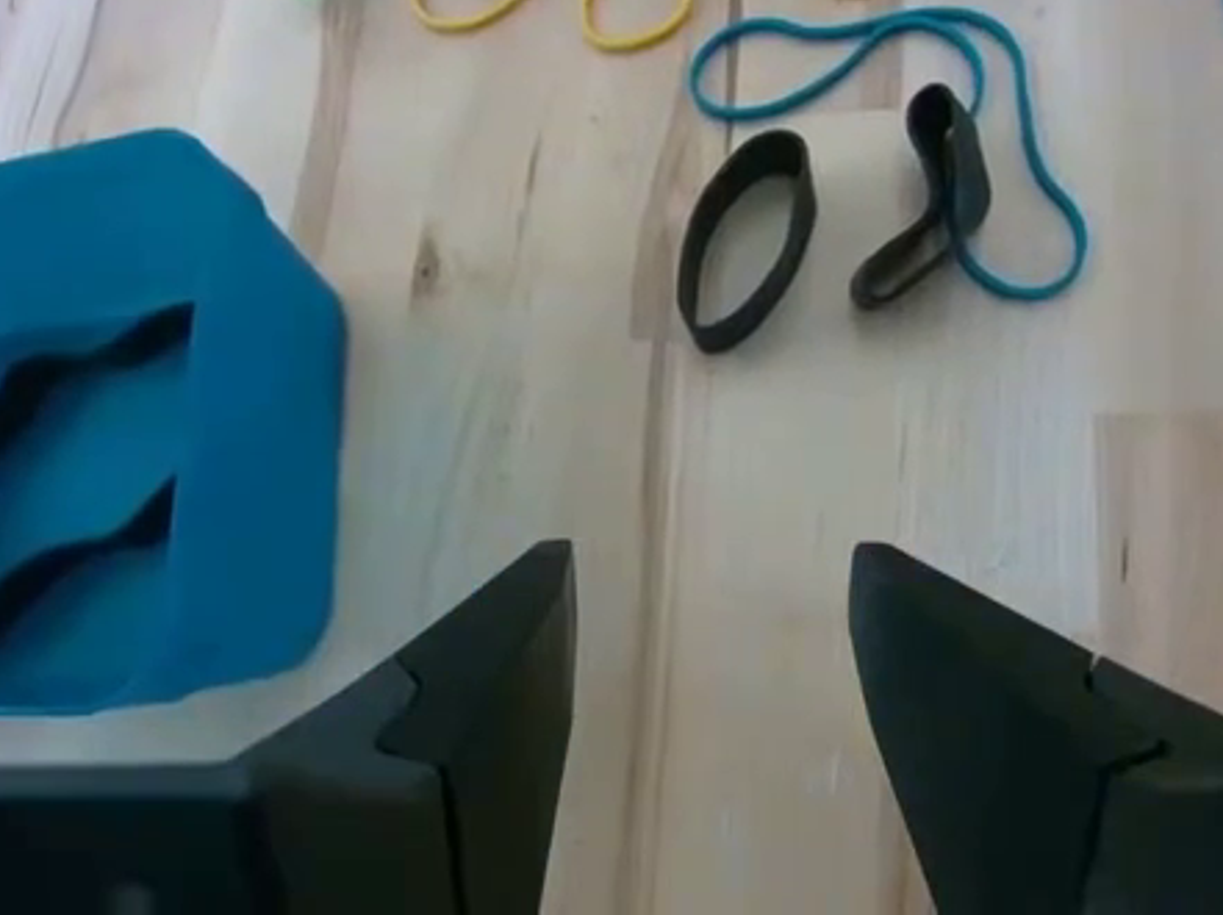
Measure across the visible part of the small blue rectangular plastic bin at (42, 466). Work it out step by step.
Actual size ≈ 14.1 cm
Opposite edges: (42, 156), (42, 711)
Size in the image = 711 - 156 = 555 px
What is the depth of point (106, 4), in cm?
31.3
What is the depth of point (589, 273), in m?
0.24
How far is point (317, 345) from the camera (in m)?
0.23
